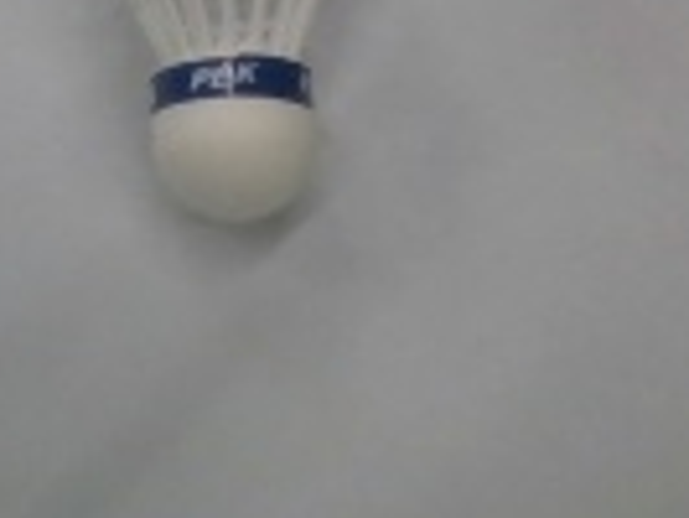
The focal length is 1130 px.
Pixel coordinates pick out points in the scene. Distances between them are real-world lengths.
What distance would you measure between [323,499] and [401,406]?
2.0cm

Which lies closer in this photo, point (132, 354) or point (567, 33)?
point (132, 354)

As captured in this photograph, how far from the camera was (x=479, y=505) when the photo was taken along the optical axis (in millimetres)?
179

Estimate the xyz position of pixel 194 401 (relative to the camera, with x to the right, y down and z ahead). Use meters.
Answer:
(-0.023, 0.022, 0.172)

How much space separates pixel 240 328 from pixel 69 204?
1.34 inches

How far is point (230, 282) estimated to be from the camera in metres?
0.182

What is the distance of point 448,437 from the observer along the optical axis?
7.18 inches

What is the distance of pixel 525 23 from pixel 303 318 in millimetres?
81

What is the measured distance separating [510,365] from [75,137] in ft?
0.269

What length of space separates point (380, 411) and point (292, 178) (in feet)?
0.131

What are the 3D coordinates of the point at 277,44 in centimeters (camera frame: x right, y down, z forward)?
(-1.1, -3.3, 17.2)

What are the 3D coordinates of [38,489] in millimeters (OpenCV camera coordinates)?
(-44, 33, 161)

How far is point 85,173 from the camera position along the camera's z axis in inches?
7.17

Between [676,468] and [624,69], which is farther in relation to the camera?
[624,69]

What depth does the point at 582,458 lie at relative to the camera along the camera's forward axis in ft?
0.615

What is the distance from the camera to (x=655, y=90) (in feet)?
0.738

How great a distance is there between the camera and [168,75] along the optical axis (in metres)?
0.169

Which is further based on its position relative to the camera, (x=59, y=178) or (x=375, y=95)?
(x=375, y=95)

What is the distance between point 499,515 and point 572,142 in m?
0.074

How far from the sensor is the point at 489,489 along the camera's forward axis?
18.1 centimetres

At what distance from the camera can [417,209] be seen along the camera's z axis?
198 mm
